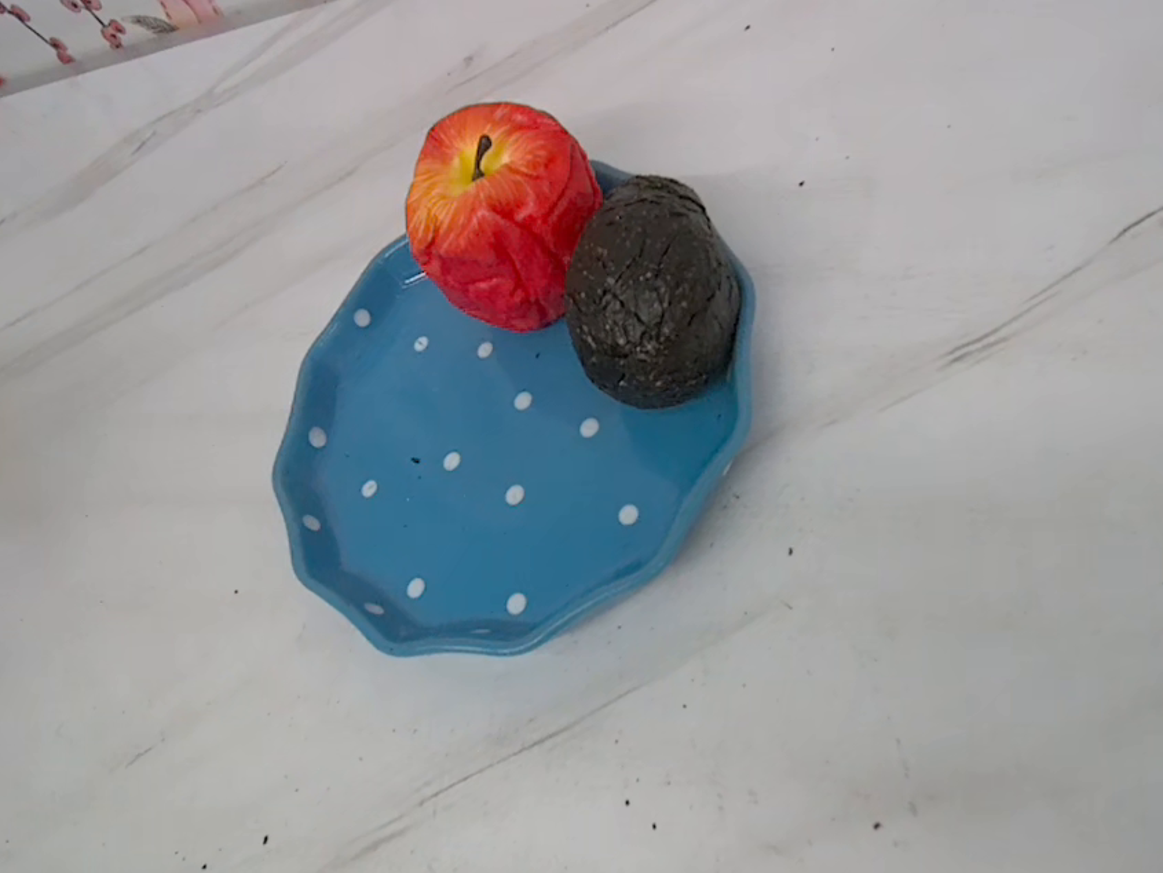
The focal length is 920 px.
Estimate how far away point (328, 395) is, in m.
0.388
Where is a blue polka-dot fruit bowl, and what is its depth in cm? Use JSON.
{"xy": [478, 508], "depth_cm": 34.4}
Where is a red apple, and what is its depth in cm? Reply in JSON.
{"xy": [500, 216], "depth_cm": 31.7}
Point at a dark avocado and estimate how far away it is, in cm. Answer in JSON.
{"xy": [650, 289], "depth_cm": 28.7}
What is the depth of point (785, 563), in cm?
29.9
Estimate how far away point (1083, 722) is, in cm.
24.8
